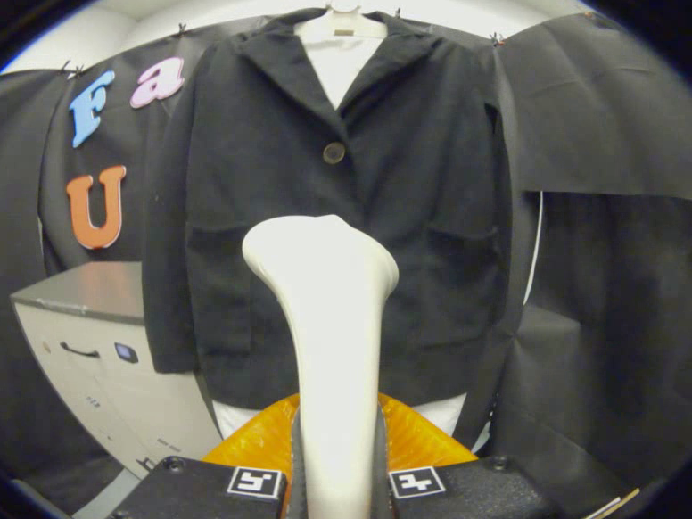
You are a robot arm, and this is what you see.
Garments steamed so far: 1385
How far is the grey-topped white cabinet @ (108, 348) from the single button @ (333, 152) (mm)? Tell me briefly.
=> roughly 462mm
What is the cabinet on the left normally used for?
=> It is normally used for storing things.
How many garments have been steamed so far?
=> So far, 1385 garments have been steamed.
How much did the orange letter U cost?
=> The photo doesn't show what the orange letter U cost, so I can't tell.
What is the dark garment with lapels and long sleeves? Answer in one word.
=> Jacket
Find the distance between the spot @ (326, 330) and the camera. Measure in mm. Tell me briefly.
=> Somewhere near 120mm.
